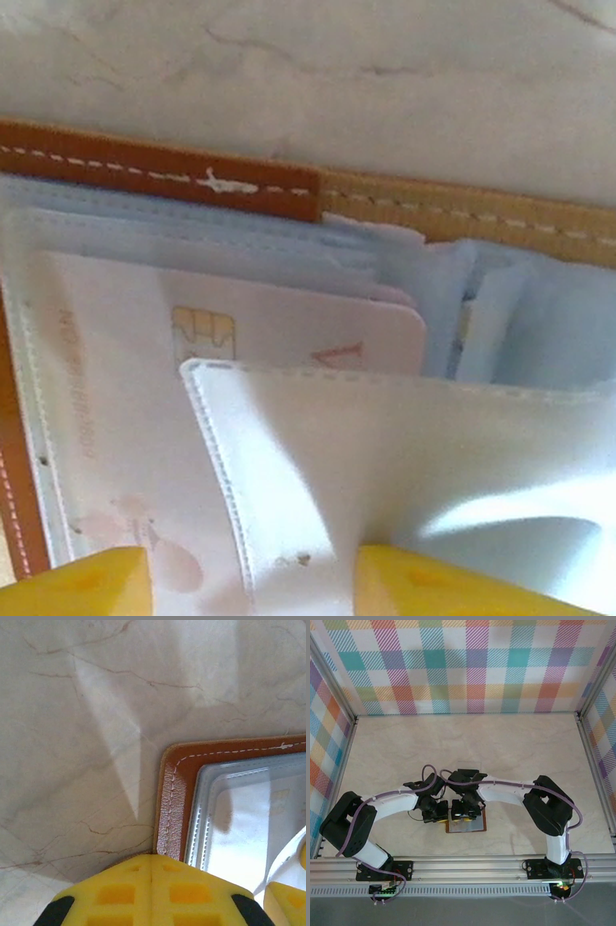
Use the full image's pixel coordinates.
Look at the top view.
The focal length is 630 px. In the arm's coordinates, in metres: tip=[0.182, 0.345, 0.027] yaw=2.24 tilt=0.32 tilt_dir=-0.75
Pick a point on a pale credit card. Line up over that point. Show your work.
Pale credit card: pixel (218, 349)
Going straight down, the gripper lands at: (259, 559)
Offset right in the picture ≈ -0.006 m
Offset up in the picture ≈ 0.036 m
Picture right, in the arm's axes = (cos(yaw), sin(yaw)) = (cos(2.24), sin(2.24)) = (-0.620, 0.784)
Picture up, in the arm's axes = (-sin(yaw), cos(yaw)) = (-0.784, -0.620)
Move = offset right × picture right + offset up × picture up = -0.006 × (-0.620, 0.784) + 0.036 × (-0.784, -0.620) = (-0.025, -0.027) m
New position = tip + move = (0.182, 0.345) + (-0.025, -0.027) = (0.157, 0.318) m
Distance to move = √((-0.025)² + (-0.027)²) = 0.037 m
Lined up before moving (within 0.02 m)? 0.037 ≥ 0.02, so no
